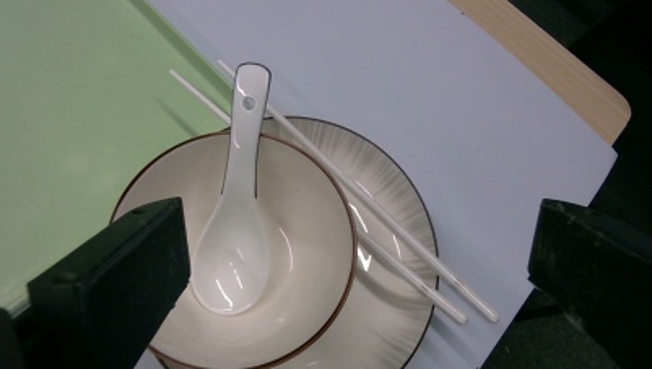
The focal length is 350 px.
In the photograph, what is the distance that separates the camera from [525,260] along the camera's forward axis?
10.46 inches

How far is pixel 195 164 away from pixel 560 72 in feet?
1.270

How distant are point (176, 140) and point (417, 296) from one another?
19.6cm

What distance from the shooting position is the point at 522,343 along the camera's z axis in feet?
2.608

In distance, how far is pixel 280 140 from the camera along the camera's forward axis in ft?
0.608

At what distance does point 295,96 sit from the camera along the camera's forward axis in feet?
0.935

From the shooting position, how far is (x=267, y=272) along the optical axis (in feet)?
0.675

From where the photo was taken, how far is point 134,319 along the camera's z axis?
2.67 inches

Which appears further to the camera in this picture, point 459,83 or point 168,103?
point 459,83

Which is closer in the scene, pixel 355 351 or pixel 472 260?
pixel 355 351

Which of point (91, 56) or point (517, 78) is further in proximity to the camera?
point (517, 78)

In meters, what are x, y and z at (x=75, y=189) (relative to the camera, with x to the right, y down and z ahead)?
(-0.163, 0.003, 0.229)

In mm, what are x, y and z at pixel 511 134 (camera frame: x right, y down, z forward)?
(162, -44, 307)

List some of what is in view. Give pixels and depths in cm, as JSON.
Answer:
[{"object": "spoon", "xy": [236, 195], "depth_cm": 19.0}, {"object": "bowl", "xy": [308, 252], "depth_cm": 21.8}, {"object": "plate", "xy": [391, 238], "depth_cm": 24.3}]

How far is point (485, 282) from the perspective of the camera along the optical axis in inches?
10.01

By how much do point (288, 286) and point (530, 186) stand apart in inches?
8.51

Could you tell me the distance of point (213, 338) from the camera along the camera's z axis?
0.187 m

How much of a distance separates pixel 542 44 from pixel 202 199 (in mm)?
396
